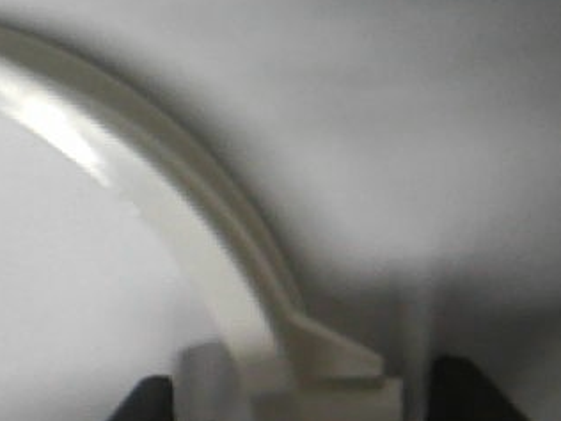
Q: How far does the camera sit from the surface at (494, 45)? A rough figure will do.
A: approximately 0.11 m
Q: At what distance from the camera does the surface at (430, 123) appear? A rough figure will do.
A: approximately 0.12 m
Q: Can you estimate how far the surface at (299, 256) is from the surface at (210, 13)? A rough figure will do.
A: approximately 0.04 m
